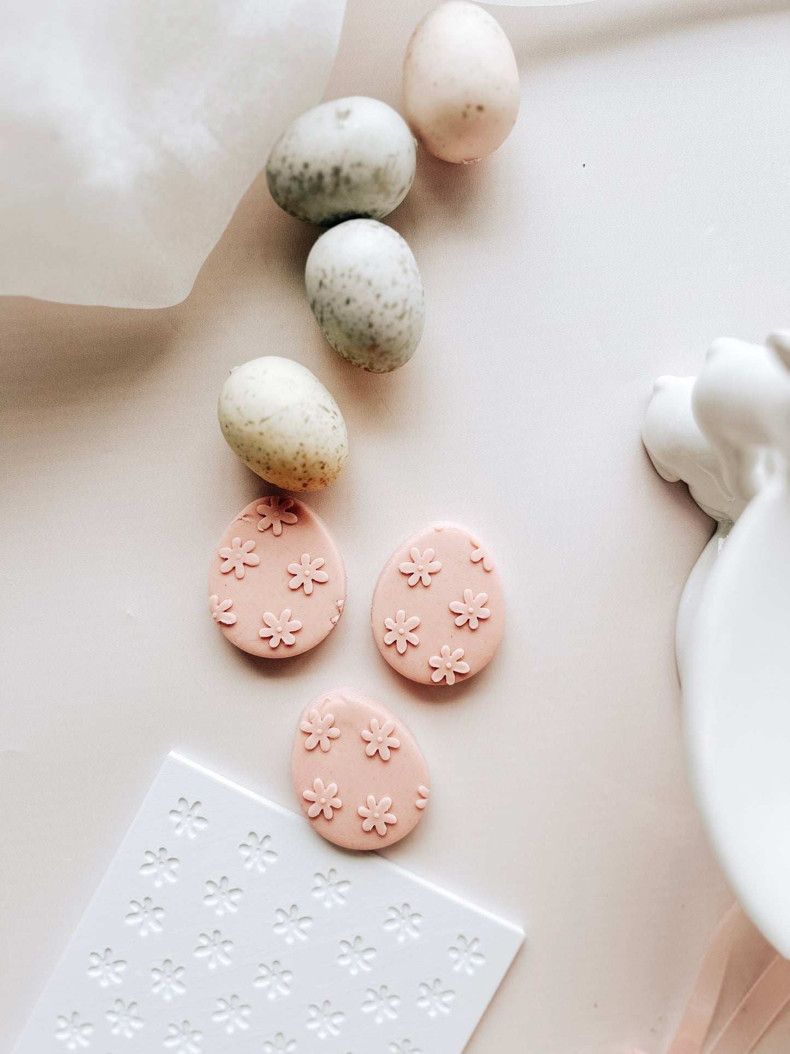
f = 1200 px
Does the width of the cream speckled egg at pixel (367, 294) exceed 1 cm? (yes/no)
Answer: yes
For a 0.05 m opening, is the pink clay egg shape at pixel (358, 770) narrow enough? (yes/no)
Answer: yes
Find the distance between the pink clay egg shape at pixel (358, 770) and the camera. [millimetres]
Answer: 275 mm
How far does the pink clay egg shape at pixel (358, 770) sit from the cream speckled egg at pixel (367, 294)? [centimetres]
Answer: 10.7 cm
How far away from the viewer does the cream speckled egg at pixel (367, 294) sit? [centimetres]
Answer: 25.4 cm
